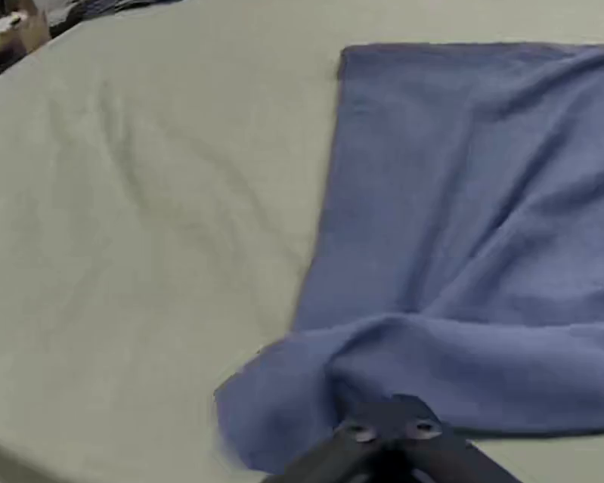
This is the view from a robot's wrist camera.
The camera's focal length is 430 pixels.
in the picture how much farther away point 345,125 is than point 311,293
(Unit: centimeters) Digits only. 11.3
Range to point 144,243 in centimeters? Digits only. 27.9
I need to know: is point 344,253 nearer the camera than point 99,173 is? yes
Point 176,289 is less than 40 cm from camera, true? yes
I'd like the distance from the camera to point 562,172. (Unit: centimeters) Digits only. 24.5
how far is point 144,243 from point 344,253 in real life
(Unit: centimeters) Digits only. 13.4
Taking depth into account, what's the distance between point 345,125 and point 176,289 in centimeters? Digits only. 18.8
